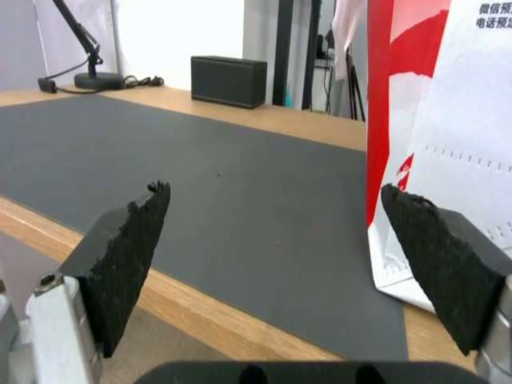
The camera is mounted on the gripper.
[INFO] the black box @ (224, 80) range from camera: 75 cm
